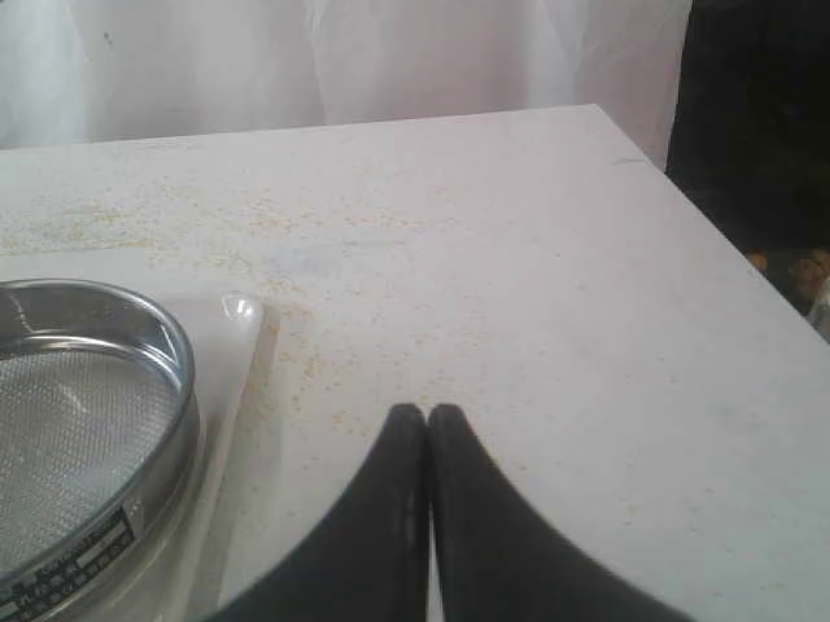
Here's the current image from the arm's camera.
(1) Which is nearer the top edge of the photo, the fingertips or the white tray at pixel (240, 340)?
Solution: the white tray at pixel (240, 340)
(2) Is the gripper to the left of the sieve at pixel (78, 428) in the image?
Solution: nope
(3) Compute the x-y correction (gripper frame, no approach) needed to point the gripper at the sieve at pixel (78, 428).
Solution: left: 17.8 cm and down: 11.8 cm
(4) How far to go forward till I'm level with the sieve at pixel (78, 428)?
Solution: 19.7 cm
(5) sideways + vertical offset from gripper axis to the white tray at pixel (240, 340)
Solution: left: 10.9 cm and down: 10.1 cm
